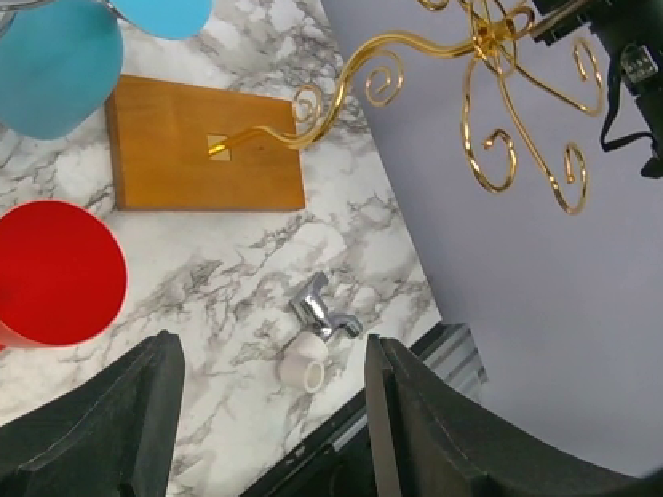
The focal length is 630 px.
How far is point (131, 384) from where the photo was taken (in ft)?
0.352

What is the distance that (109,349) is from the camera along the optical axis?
0.524 meters

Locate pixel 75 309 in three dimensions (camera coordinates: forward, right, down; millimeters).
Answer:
(370, -155, 37)

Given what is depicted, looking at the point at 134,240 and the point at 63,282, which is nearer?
the point at 63,282

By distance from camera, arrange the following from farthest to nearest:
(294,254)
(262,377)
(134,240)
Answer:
(294,254)
(262,377)
(134,240)

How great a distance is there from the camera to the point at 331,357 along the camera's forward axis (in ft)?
2.314

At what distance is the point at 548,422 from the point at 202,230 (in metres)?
0.548

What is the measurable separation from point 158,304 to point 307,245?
7.93 inches

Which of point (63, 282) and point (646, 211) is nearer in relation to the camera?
point (63, 282)

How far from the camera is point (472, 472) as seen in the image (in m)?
0.070

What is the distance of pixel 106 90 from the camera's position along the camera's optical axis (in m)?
0.416

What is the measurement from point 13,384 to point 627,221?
624 millimetres

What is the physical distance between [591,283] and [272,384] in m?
0.393

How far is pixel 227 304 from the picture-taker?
0.617 m

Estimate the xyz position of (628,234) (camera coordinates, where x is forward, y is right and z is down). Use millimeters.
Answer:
(697, 323, -15)

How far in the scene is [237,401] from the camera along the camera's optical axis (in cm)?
60.6

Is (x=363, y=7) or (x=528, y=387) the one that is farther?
(x=528, y=387)

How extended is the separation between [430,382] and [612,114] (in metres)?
0.358

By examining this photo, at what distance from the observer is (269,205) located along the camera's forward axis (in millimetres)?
653

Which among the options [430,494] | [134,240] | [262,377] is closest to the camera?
[430,494]

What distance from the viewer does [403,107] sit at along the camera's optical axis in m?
0.811

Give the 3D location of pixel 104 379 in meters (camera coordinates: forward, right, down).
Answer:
(0.109, -0.040, 0.023)

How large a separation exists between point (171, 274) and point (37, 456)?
0.516 m
